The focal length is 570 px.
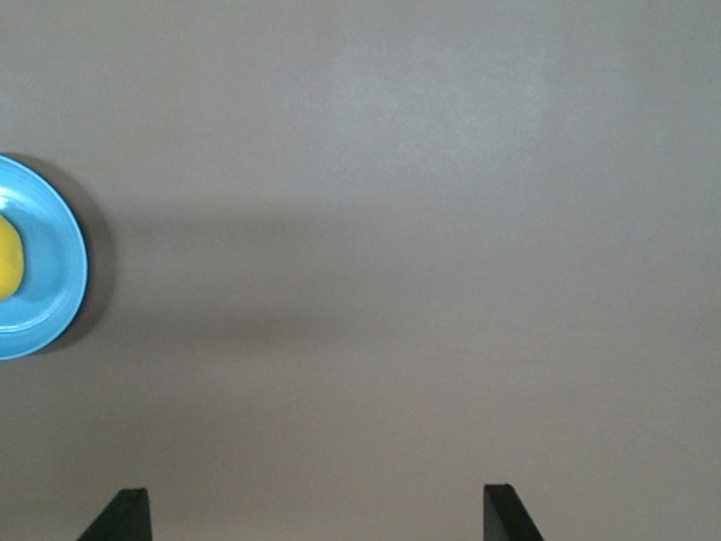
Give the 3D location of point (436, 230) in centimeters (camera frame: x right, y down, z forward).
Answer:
(7.3, -3.8, 54.7)

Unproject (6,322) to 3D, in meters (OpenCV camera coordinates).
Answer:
(-0.342, 0.050, 0.539)

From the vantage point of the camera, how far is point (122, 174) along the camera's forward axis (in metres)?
0.527

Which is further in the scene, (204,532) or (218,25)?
(204,532)

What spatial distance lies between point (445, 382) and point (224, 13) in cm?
40.6

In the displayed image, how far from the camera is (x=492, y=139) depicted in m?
0.533

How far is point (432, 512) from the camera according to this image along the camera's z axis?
603mm

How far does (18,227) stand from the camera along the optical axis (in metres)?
0.526

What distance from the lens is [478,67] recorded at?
0.520 metres

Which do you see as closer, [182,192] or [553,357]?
[182,192]

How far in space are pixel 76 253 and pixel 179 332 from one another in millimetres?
120

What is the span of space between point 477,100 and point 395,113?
76 mm

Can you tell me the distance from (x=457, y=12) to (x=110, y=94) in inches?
12.64

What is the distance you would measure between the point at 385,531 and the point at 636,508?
278 mm

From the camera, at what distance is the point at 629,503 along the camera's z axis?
2.002 feet

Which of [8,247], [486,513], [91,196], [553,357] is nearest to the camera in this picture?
[486,513]

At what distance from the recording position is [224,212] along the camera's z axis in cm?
53.7

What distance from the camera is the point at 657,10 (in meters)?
0.516

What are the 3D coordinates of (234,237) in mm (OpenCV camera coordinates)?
(-120, -31, 542)

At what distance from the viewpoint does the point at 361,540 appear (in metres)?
0.607

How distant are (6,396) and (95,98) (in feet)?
1.026

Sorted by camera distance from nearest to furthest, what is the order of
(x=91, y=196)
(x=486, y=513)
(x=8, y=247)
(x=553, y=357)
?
1. (x=486, y=513)
2. (x=8, y=247)
3. (x=91, y=196)
4. (x=553, y=357)

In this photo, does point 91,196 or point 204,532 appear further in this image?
point 204,532
